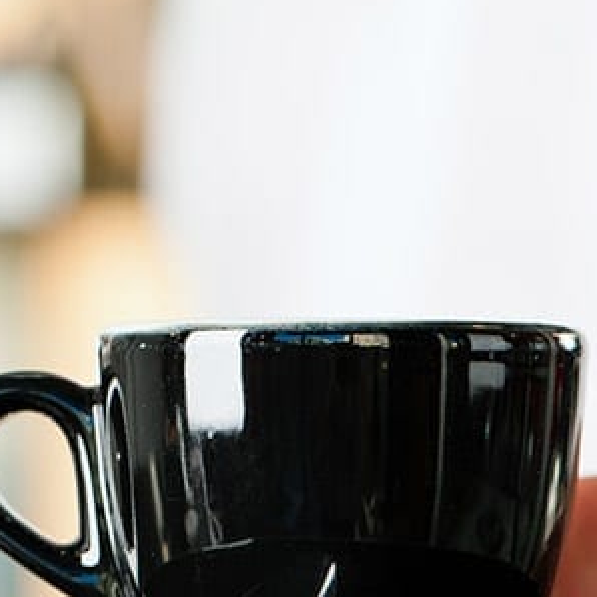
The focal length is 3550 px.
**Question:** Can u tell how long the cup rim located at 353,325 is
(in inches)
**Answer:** 3 inches.

